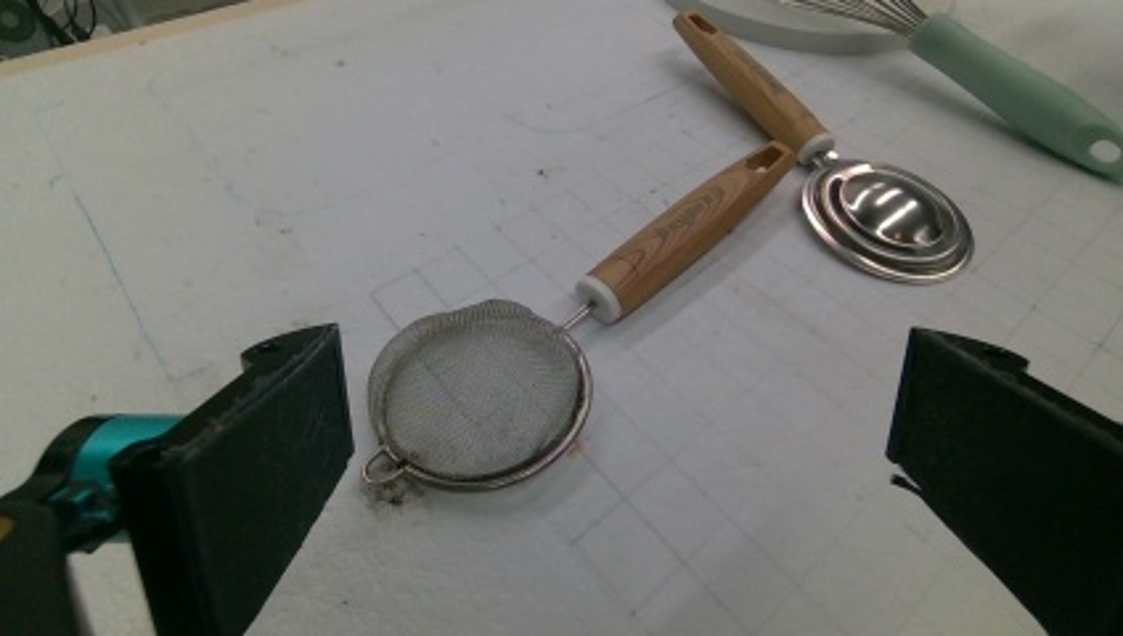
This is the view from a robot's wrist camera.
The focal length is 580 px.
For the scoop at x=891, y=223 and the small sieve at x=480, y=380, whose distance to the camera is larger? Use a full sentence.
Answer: For the scoop at x=891, y=223 versus the small sieve at x=480, y=380, the deeper object is the scoop.
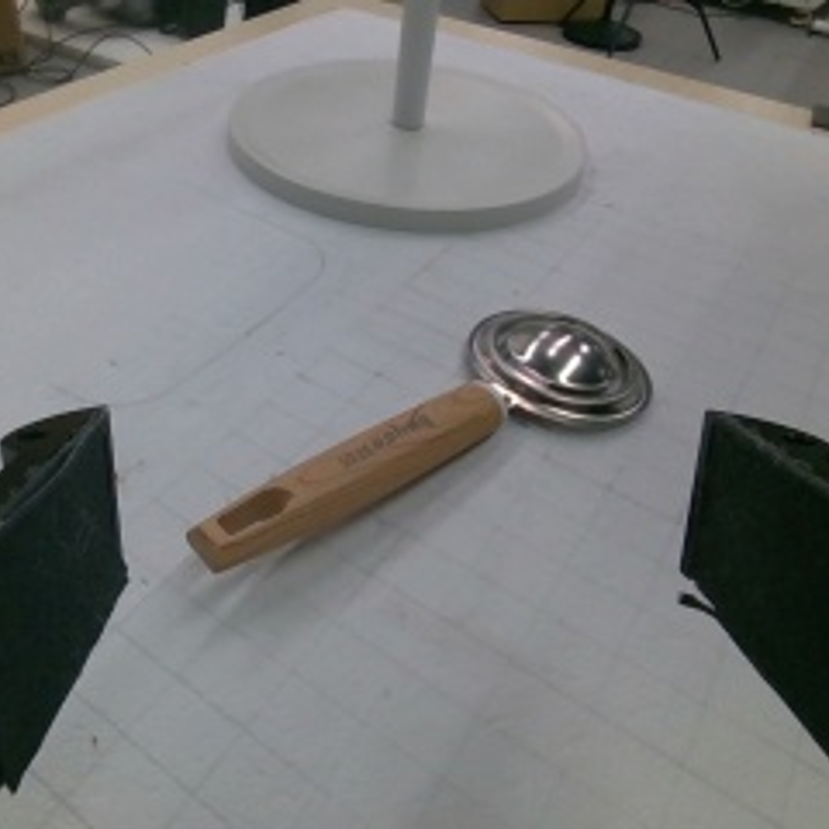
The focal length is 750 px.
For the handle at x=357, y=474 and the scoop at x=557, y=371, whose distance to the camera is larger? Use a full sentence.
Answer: For the handle at x=357, y=474 versus the scoop at x=557, y=371, the deeper object is the scoop.
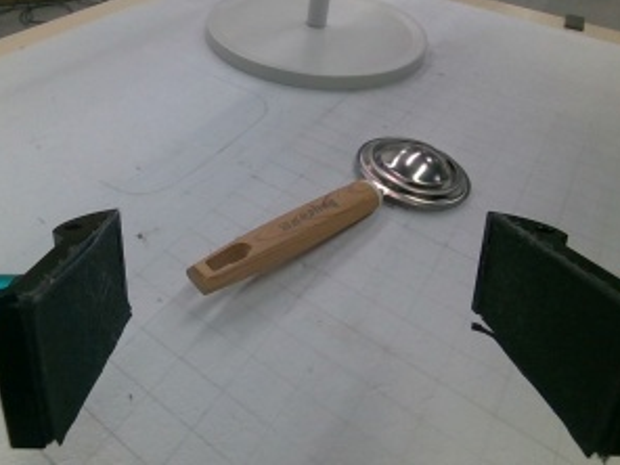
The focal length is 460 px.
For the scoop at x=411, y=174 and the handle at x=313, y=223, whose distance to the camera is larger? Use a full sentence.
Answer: For the scoop at x=411, y=174 versus the handle at x=313, y=223, the deeper object is the scoop.
